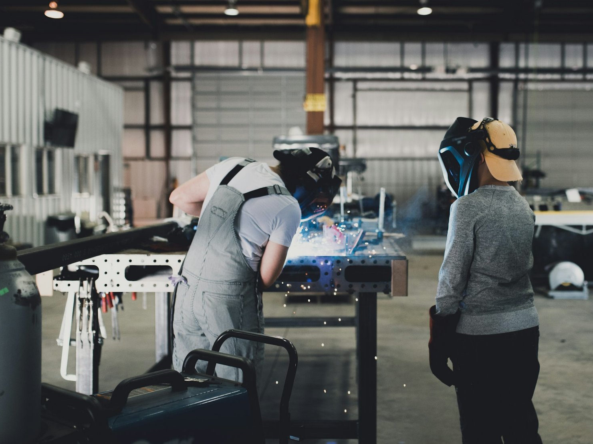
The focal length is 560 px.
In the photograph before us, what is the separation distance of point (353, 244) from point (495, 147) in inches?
50.5

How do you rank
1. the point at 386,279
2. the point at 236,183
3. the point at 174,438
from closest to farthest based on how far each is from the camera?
the point at 174,438
the point at 236,183
the point at 386,279

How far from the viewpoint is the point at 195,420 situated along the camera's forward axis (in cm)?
141

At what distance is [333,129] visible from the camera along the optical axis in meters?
17.5

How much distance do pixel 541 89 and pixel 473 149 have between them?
17.3 m

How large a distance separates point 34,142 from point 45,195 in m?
1.10

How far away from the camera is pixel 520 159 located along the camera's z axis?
56.6ft

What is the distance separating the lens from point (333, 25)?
54.7 ft

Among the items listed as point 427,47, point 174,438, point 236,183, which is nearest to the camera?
point 174,438

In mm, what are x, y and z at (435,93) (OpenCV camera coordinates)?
(4349, -4047, 17380)

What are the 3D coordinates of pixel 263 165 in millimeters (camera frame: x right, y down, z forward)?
(-146, -252, 2455)

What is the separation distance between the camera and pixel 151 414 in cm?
133

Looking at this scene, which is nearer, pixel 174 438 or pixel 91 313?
pixel 174 438

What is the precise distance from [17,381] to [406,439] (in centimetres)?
250

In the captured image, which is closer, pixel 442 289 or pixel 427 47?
pixel 442 289

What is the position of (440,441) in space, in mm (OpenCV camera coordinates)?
(812, 1241, 3138)

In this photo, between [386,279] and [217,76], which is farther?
[217,76]

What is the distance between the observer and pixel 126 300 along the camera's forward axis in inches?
295

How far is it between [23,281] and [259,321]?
131 cm

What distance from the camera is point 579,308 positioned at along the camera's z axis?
261 inches

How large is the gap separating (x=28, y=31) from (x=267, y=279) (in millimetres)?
18190

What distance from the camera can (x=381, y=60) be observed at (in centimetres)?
1743

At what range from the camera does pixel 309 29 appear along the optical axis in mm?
10966
